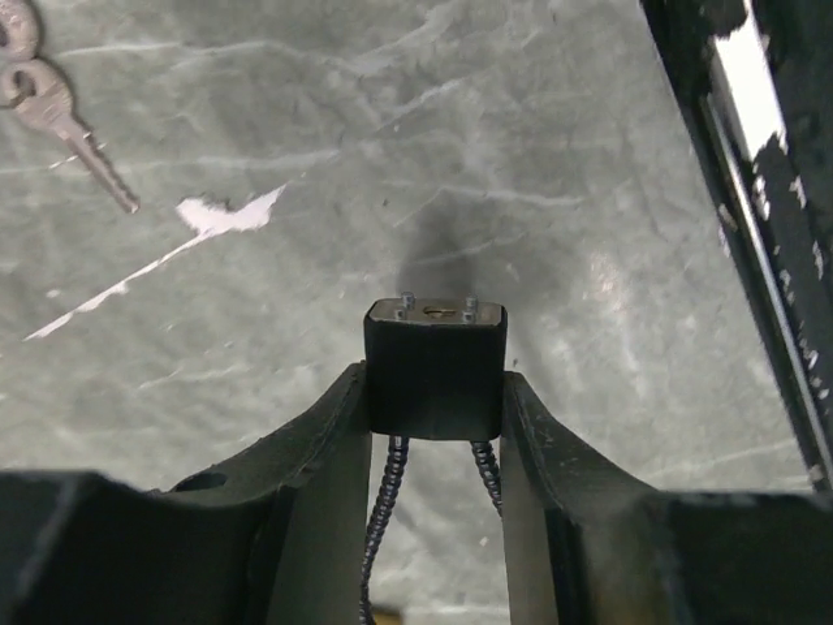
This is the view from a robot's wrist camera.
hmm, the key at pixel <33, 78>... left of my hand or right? left
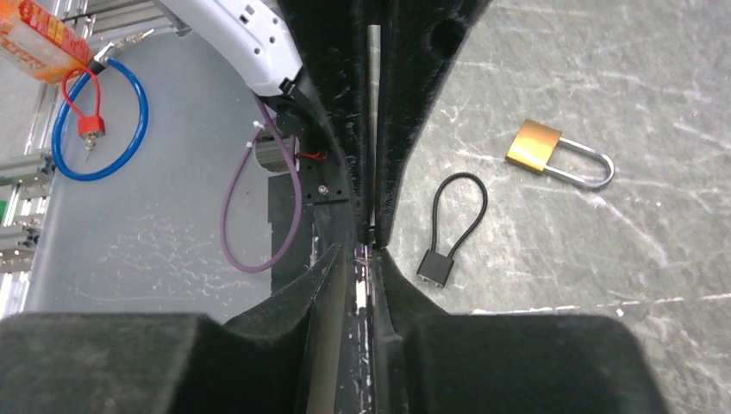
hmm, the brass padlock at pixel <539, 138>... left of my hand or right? right
